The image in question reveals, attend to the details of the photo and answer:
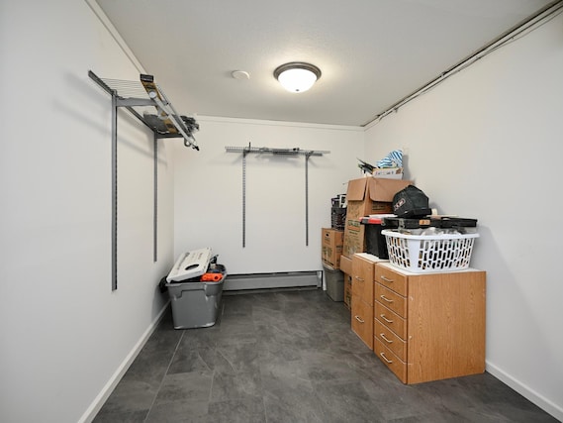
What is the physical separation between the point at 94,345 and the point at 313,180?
2.88m

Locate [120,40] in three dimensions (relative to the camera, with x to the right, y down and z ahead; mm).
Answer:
(-1115, -1191, 1754)

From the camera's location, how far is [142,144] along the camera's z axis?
2.14m

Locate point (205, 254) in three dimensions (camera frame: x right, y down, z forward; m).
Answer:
(-0.86, 0.49, 2.84)

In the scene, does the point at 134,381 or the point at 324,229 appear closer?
the point at 134,381

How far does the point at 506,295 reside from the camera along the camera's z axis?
156 cm

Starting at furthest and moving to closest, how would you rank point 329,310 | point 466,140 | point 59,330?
point 329,310
point 466,140
point 59,330

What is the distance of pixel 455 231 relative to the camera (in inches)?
66.0

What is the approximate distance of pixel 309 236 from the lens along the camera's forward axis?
354cm

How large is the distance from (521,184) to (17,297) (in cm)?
261

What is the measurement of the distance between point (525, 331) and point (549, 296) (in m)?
0.28

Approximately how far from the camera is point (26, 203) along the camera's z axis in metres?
0.99

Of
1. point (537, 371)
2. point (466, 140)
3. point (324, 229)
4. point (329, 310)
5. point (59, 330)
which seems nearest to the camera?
point (59, 330)

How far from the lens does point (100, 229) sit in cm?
148

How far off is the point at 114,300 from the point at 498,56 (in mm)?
3099

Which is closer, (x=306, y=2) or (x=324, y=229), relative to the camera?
(x=306, y=2)

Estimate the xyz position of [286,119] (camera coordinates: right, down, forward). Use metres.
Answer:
(0.08, -1.27, 3.36)

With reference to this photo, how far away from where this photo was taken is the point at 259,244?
344 cm

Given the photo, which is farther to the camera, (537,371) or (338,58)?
(338,58)

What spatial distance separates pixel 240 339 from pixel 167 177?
1.98m

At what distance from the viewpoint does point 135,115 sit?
1922 millimetres

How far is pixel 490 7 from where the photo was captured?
138cm

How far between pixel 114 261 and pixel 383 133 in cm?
312
